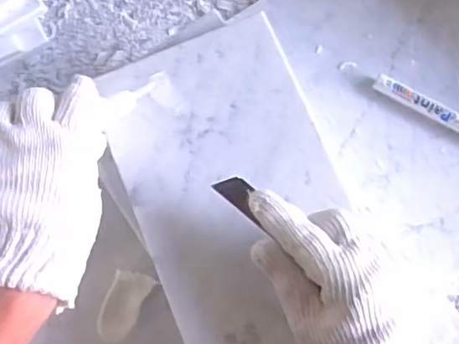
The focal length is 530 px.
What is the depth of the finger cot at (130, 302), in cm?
44.7
